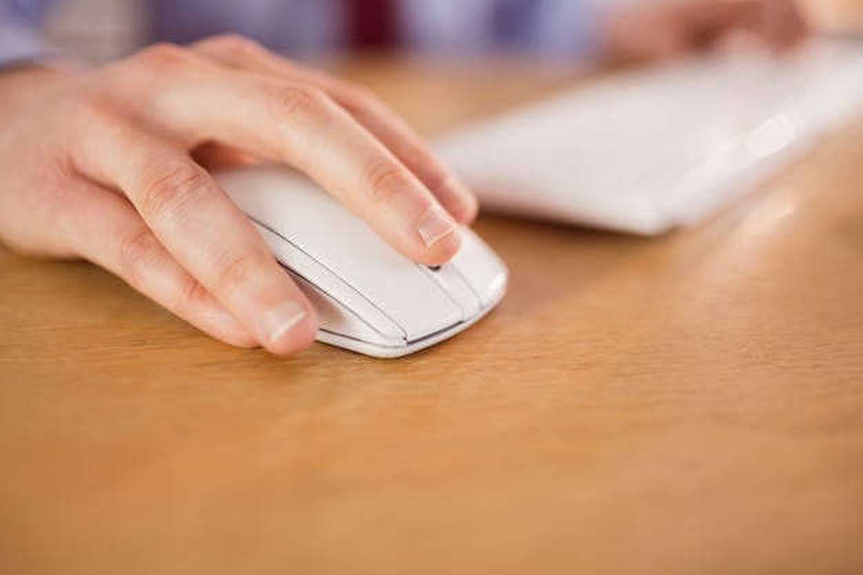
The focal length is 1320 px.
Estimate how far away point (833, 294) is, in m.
0.41
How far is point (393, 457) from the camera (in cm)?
32.0
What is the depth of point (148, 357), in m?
0.37
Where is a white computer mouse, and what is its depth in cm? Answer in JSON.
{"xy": [363, 268], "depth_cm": 37.1}
